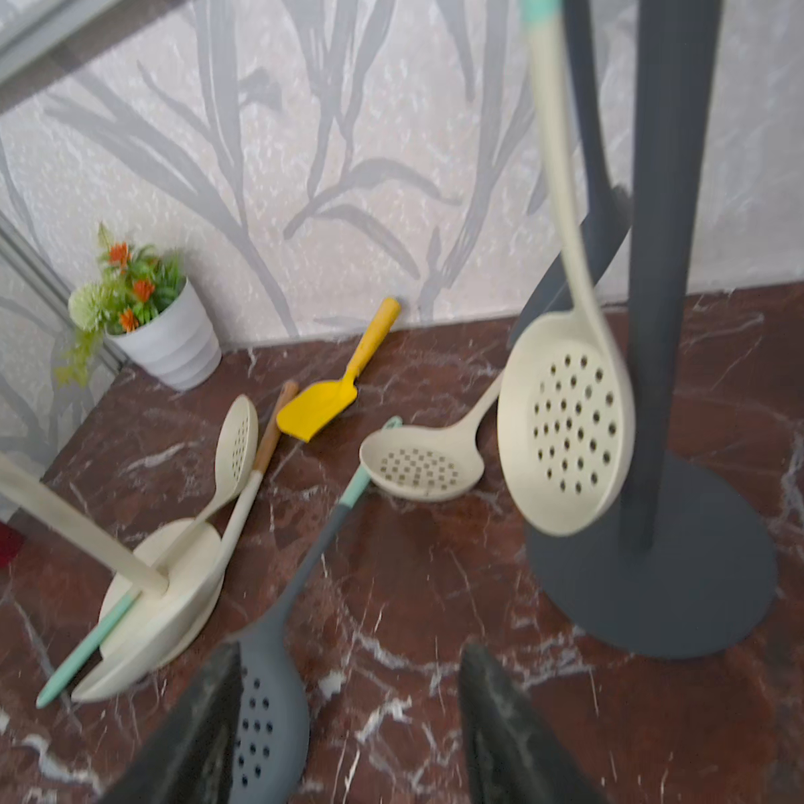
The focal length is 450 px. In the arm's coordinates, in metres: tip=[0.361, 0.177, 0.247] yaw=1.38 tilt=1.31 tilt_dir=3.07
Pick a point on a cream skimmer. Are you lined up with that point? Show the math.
Cream skimmer: at (566, 431)
Going straight down, the gripper lands: below the image
Error right in the image ≈ 0.067 m
Error up in the image ≈ 0.085 m
Image right, in the arm's axes = (cos(yaw), sin(yaw)) = (cos(1.38), sin(1.38)) = (0.190, 0.982)
Image up, in the arm's axes = (-sin(yaw), cos(yaw)) = (-0.982, 0.190)
Move = error right × image right + error up × image up = 0.067 × (0.190, 0.982) + 0.085 × (-0.982, 0.190) = (-0.071, 0.082) m
Target = tip + move = (0.361, 0.177) + (-0.071, 0.082) = (0.290, 0.259) m
Length of the move = √((-0.071)² + 0.082²) = 0.108 m
Lined up (within 0.02 m)? 0.108 ≥ 0.02, so no
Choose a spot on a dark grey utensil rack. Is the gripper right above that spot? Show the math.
Dark grey utensil rack: at (671, 277)
Going straight down, the gripper lands: below the image
Error right in the image ≈ 0.118 m
Error up in the image ≈ 0.120 m
Image right, in the arm's axes = (cos(yaw), sin(yaw)) = (cos(1.38), sin(1.38)) = (0.190, 0.982)
Image up, in the arm's axes = (-sin(yaw), cos(yaw)) = (-0.982, 0.190)
Move = error right × image right + error up × image up = 0.118 × (0.190, 0.982) + 0.120 × (-0.982, 0.190) = (-0.095, 0.139) m
Target = tip + move = (0.361, 0.177) + (-0.095, 0.139) = (0.266, 0.316) m
Length of the move = √((-0.095)² + 0.139²) = 0.168 m
Lined up (within 0.02 m)? 0.168 ≥ 0.02, so no
